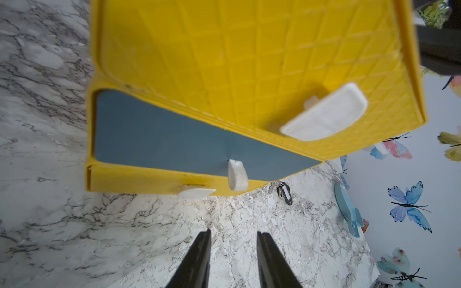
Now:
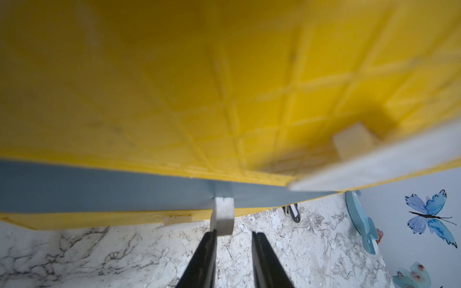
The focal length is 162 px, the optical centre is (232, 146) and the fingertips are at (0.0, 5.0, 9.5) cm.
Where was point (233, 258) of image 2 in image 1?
[235, 227]
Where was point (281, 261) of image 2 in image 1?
[276, 235]
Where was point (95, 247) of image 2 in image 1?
[128, 205]
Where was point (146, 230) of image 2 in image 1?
[165, 198]
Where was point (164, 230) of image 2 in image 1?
[180, 197]
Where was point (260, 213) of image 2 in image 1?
[257, 194]
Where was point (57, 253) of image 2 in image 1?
[101, 206]
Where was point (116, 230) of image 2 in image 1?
[143, 194]
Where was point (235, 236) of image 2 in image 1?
[236, 210]
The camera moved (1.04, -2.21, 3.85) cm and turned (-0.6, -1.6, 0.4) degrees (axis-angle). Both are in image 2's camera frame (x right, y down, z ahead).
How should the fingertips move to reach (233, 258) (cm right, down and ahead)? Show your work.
Same point in image 1: (235, 227)
Lens distortion: small
Corrected for the turn = (235, 227) rotated by (0.6, 1.6, -0.4) degrees = (240, 225)
Shift in y = 225 - 258 = -33 px
Pixels from centre = 225 - 146 = 79 px
Depth = (focal length × move down - pixels from centre × move ahead) / shift = (162 × (-2.21) - 79 × 3.85) / (-33) = (-358.02 - 304.15) / (-33) = -662.17 / (-33) = 20.1 cm
Right of the camera ≈ 0.1 cm
Down from the camera ≈ 13.1 cm
From the fingertips = (right, down, depth) - fingertips = (0.1, 13.1, 20.1) - (0.0, 5.0, 9.5) = (0.1, 8.1, 10.6) cm
Between the fingers? no
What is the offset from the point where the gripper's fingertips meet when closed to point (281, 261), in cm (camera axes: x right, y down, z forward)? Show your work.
Same point in image 1: (276, 235)
Lens distortion: small
Corrected for the turn = (276, 235) rotated by (0.6, 1.6, -0.4) degrees = (281, 233)
Shift in y = 233 - 261 = -28 px
Pixels from centre = 233 - 146 = 87 px
Depth = (focal length × move down - pixels from centre × move ahead) / shift = (162 × (-2.21) - 87 × 3.85) / (-28) = (-358.02 - 334.95) / (-28) = -692.97 / (-28) = 24.7 cm
Right of the camera ≈ 7.5 cm
Down from the camera ≈ 16.3 cm
From the fingertips = (right, down, depth) - fingertips = (7.5, 16.3, 24.7) - (0.0, 5.0, 9.5) = (7.5, 11.3, 15.2) cm
Between the fingers? no
